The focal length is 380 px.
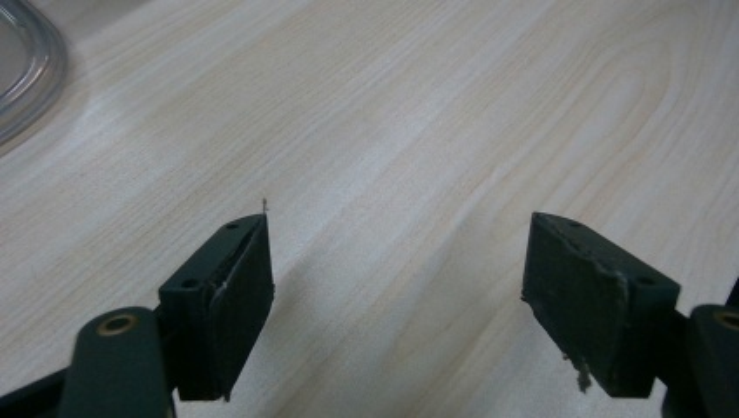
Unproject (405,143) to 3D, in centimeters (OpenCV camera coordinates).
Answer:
(1.3, -2.4, 13.8)

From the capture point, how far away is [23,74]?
140 mm

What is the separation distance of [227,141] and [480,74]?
10.2 centimetres

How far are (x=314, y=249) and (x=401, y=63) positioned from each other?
8.5 centimetres

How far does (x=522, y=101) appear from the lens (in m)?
0.15

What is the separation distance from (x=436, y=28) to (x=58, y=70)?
0.494 ft

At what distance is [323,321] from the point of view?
0.11m

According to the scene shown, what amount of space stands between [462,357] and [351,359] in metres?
0.03

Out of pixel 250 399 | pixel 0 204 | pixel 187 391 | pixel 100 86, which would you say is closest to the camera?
pixel 187 391

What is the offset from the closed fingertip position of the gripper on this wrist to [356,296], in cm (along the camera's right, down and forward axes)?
(-1.4, 1.9, 0.1)

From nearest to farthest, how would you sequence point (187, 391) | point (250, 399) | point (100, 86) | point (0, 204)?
point (187, 391)
point (250, 399)
point (0, 204)
point (100, 86)

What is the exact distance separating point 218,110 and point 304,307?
0.08m

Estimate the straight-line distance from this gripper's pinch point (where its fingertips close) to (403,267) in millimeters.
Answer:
12

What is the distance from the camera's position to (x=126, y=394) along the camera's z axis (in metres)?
0.05

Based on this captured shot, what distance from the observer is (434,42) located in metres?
0.16

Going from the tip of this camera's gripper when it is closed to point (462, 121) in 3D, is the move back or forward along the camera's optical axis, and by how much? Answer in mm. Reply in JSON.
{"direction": "forward", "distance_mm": 29}

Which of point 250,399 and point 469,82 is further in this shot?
point 469,82

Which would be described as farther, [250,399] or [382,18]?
[382,18]

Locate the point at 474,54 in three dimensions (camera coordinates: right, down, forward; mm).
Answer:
(44, -64, 156)

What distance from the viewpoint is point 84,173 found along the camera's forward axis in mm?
129

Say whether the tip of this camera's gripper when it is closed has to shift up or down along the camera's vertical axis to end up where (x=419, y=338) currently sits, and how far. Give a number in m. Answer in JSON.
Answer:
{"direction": "down", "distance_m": 0.030}

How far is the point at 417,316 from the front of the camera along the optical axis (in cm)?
11.3

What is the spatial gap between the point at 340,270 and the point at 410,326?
0.088ft

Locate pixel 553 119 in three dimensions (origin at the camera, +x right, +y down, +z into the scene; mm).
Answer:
(70, -34, 144)

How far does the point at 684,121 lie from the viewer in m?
0.14

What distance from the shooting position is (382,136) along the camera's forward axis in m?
0.14

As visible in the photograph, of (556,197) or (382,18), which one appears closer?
(556,197)
